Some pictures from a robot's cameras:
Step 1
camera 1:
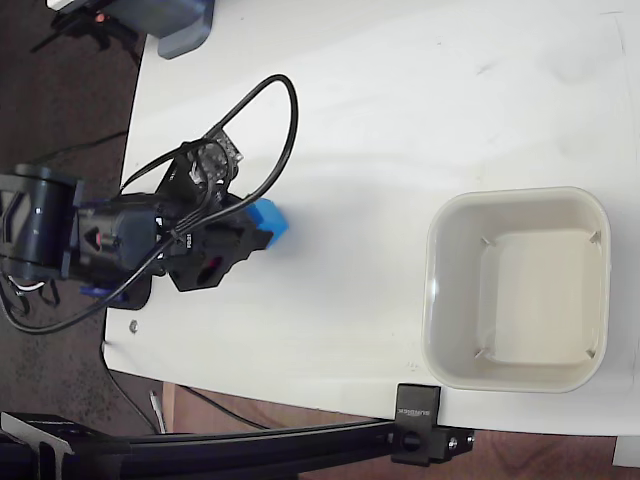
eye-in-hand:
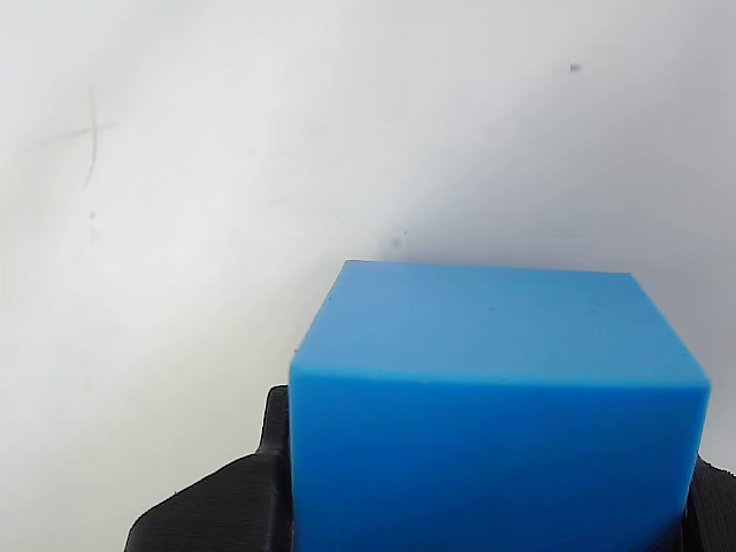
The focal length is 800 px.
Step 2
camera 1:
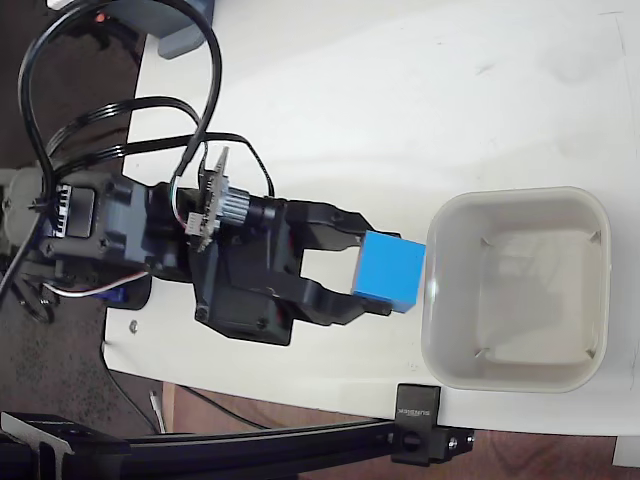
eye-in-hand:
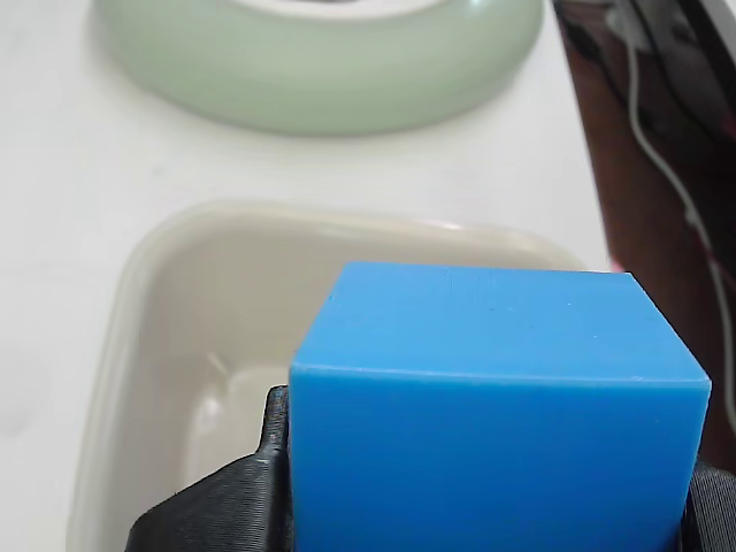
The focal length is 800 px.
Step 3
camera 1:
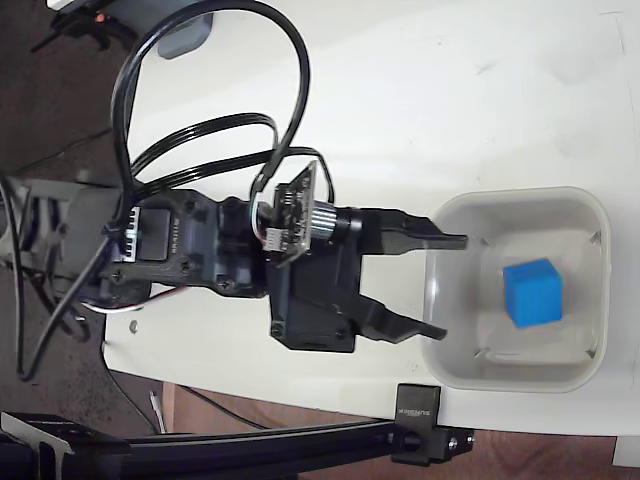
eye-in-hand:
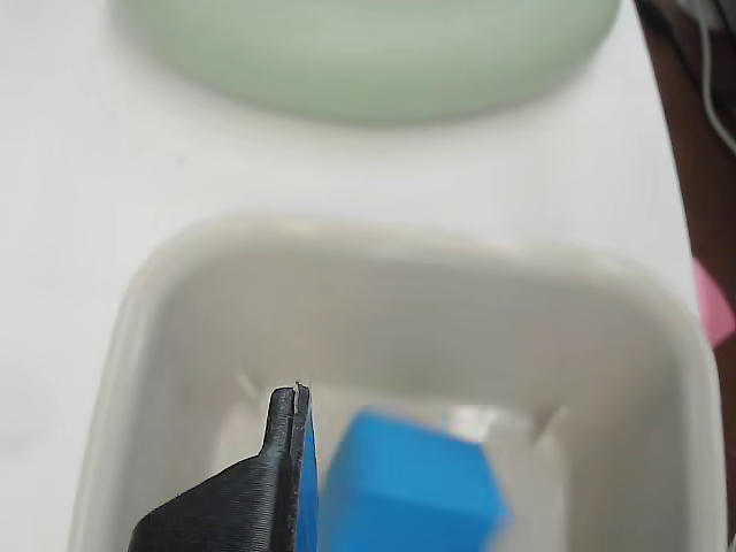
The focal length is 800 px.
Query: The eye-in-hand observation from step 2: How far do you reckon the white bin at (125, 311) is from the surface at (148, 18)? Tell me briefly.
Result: Somewhere around 276 mm.
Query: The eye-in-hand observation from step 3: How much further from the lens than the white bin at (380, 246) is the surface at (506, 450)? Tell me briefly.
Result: Around 52 mm deeper.
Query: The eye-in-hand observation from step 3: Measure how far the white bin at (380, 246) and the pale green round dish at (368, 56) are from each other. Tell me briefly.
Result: About 185 mm, straight-line.
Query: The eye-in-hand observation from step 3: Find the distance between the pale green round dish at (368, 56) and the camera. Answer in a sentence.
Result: I'd estimate 409 mm.
